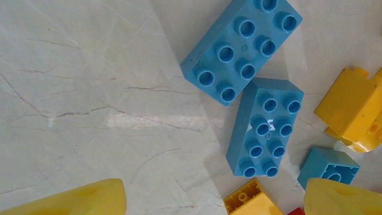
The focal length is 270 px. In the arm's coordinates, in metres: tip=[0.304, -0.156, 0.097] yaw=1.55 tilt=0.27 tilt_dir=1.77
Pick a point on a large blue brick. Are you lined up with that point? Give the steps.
Large blue brick: pixel (240, 40)
Going straight down, the gripper lands at: (179, 101)
Offset right in the picture ≈ 0.031 m
Offset up in the picture ≈ 0.040 m
Picture right, in the arm's axes = (cos(yaw), sin(yaw)) = (cos(1.55), sin(1.55)) = (0.021, 1.000)
Picture up, in the arm's axes = (-sin(yaw), cos(yaw)) = (-1.000, 0.021)
Move = offset right · picture right + offset up · picture up = 0.031 · (0.021, 1.000) + 0.040 · (-1.000, 0.021) = (-0.039, 0.032) m
Goal = tip + move = (0.304, -0.156) + (-0.039, 0.032) = (0.265, -0.124) m
Distance to move = √((-0.039)² + 0.032²) = 0.050 m
Lined up (within 0.02 m)? 0.050 ≥ 0.02, so no
